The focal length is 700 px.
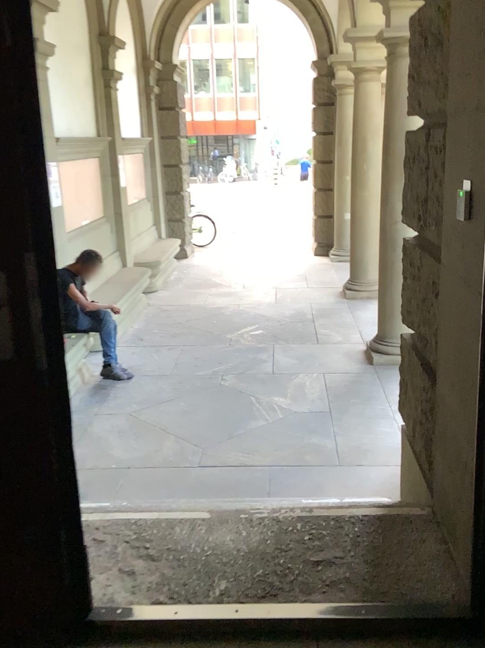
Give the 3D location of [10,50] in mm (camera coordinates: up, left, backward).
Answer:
(661, 562, -1710)

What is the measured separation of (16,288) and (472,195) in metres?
1.30

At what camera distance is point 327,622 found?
2.12 metres

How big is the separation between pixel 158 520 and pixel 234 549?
1.29 feet

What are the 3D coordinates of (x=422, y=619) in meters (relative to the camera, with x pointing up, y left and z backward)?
(-0.89, -0.54, -2.11)

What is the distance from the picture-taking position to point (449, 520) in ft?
8.16

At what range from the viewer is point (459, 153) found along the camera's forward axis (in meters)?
2.50

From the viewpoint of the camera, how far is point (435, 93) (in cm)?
272

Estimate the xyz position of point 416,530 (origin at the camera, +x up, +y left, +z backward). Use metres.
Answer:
(-0.75, -0.63, -2.55)

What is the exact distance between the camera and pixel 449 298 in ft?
7.82

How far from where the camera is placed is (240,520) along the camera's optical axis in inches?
105

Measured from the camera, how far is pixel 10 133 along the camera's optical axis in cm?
176

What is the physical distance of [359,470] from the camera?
4.62 m

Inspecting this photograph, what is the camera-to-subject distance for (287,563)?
240cm

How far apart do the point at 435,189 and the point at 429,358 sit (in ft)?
2.38
